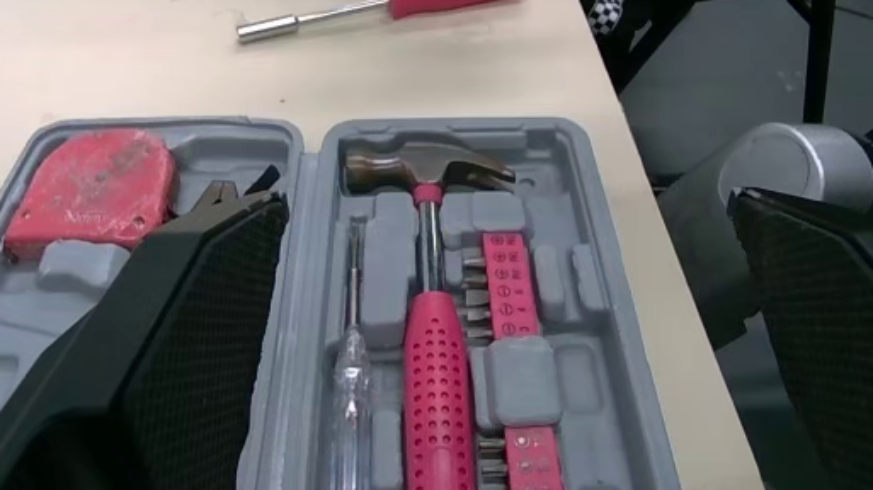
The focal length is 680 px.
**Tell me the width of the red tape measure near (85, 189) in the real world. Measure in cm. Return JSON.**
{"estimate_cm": 5.8}

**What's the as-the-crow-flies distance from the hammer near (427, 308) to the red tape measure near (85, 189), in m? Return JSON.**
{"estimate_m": 0.148}

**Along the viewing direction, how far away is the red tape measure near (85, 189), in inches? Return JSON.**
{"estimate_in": 10.7}

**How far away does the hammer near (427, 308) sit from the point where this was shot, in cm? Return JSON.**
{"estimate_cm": 23.9}

